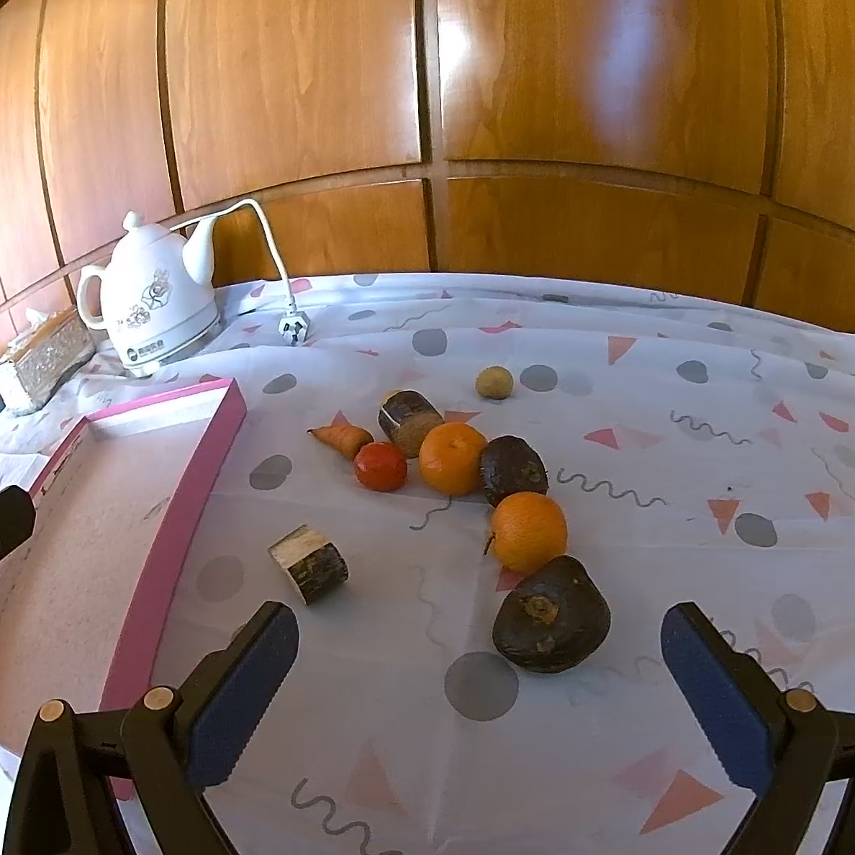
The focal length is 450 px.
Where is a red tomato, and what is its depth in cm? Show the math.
Location: (381, 466)
Edge pixels: (353, 467), (406, 467)
Apparent size = 406 − 353 = 53 px
Real size ≈ 3.1 cm
Depth = focal length × real size / apparent size = 450 × 3.1 / 53 = 26.3 cm
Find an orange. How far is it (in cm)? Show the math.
Location: (450, 453)
Edge pixels: (446, 493), (457, 422)
Apparent size = √((457 − 446)² + (493 − 422)²) = 72 px
Real size ≈ 3.9 cm
Depth = focal length × real size / apparent size = 450 × 3.9 / 72 = 24.4 cm
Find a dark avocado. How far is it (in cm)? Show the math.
Location: (553, 622)
Edge pixels: (503, 656), (597, 589)
Apparent size = √((597 − 503)² + (656 − 589)²) = 115 px
Real size ≈ 4.6 cm
Depth = focal length × real size / apparent size = 450 × 4.6 / 115 = 18.0 cm
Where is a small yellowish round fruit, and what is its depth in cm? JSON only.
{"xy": [494, 384], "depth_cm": 31.9}
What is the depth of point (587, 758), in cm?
14.1
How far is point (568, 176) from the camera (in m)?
0.391
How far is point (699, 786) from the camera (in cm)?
12.6
